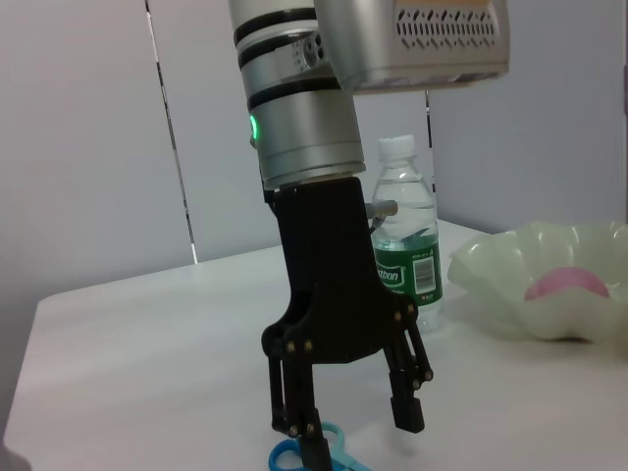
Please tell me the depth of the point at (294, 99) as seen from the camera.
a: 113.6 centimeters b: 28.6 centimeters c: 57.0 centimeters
b
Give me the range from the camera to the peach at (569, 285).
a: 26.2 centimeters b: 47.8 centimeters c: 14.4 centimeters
b
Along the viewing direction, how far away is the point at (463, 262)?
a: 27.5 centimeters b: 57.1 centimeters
b
